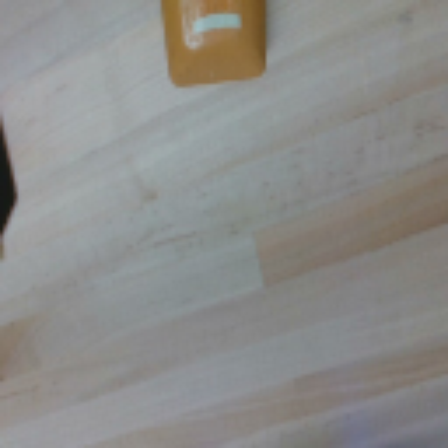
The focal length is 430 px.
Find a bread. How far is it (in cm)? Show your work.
Pixel: (218, 40)
Edge pixels: (166, 43), (264, 43)
Size in the image = 264 - 166 = 98 px
True size ~ 4.3 cm
Distance from the camera = focal length * true size / size in the image = 430 * 4.3 / 98 = 18.9 cm
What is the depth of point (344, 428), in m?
0.34
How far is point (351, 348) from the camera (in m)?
0.30
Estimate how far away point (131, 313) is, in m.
0.29
